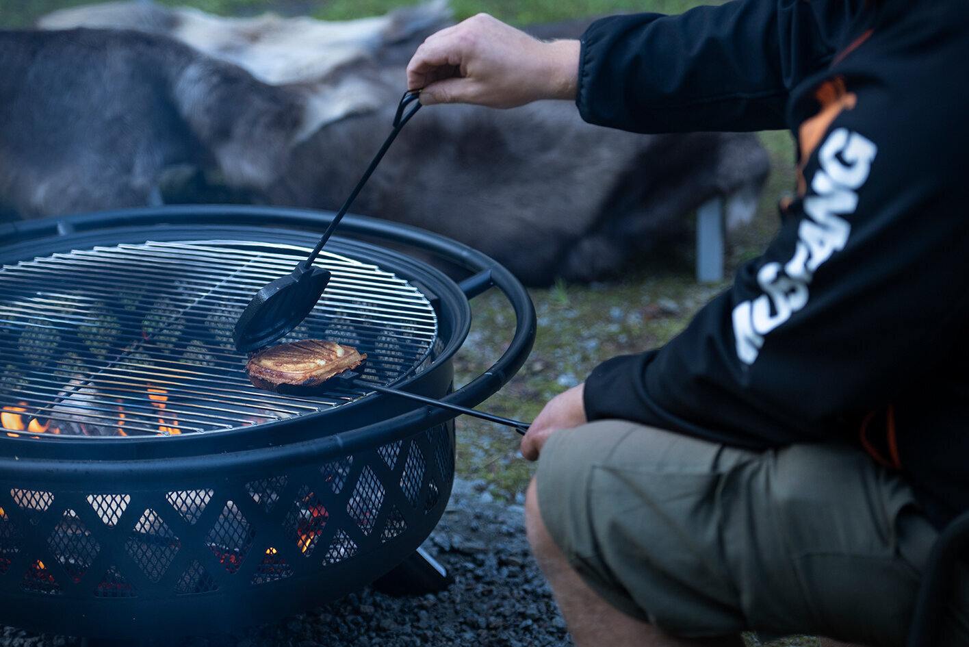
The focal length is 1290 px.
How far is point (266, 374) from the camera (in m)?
1.234
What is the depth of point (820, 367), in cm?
98.6
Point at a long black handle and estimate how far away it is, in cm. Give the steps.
Pixel: (370, 170)
Endpoints: (306, 267), (419, 90)
Apparent size = √((419 - 306)² + (267 - 90)²) = 210 px
Physical size ≈ 22.3 cm
Distance from the camera = focal length × physical size / apparent size = 1290 × 22.3 / 210 = 137.0 cm
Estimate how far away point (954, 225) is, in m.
0.941
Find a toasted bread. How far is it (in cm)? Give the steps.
Pixel: (300, 364)
Endpoints: (246, 372), (365, 354)
Apparent size = √((365 - 246)² + (372 - 354)²) = 120 px
Physical size ≈ 11.7 cm
Distance from the camera = focal length × physical size / apparent size = 1290 × 11.7 / 120 = 125.8 cm
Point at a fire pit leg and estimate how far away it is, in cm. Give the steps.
Pixel: (415, 576)
Endpoints: (371, 585), (446, 570)
Apparent size = √((446 - 371)² + (585 - 570)²) = 76 px
Physical size ≈ 9.0 cm
Distance from the camera = focal length × physical size / apparent size = 1290 × 9.0 / 76 = 152.8 cm
